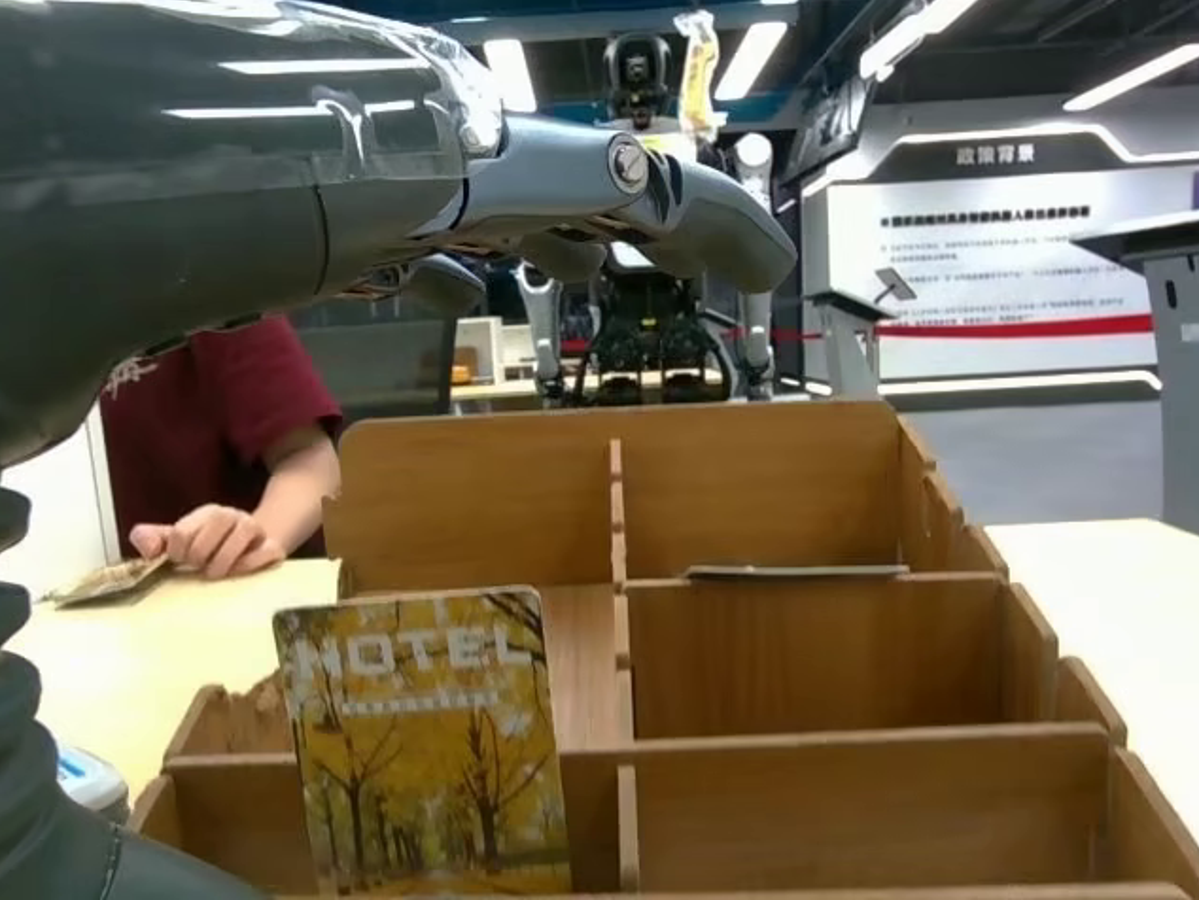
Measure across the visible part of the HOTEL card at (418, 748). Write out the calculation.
Physical span ≈ 5.3 cm
Edges: (298, 763), (553, 733)
Span in the image = √((553 - 298)² + (763 - 733)²) = 257 px
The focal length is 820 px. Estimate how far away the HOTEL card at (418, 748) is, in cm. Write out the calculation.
Depth = focal length · physical span / span in the image = 820 · 5.3 / 257 = 16.9 cm
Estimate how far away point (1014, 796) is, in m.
0.163
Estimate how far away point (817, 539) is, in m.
0.278
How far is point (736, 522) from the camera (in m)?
0.278
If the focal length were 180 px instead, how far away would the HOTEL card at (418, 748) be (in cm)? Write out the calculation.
Depth = focal length · physical span / span in the image = 180 · 5.3 / 257 = 3.7 cm
